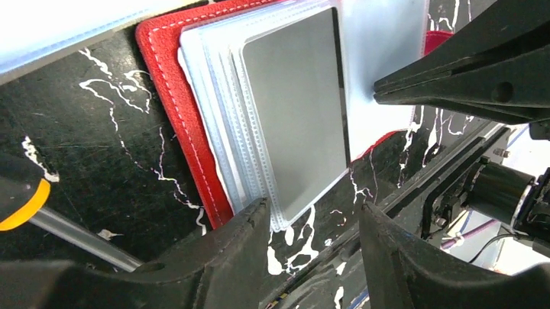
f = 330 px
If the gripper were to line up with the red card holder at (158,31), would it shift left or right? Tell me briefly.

It's left for the red card holder at (158,31).

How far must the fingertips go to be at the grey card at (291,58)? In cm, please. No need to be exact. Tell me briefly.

That's about 6 cm.

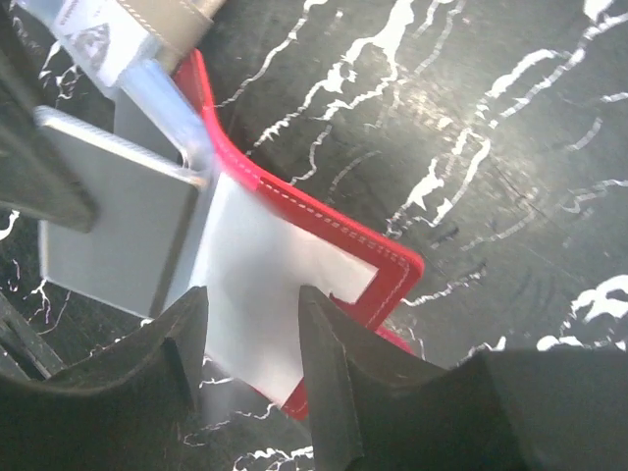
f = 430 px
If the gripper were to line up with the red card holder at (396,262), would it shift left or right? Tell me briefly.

It's right for the red card holder.

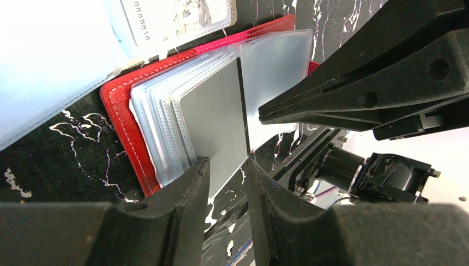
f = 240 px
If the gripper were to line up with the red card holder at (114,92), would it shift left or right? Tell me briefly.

It's left for the red card holder.

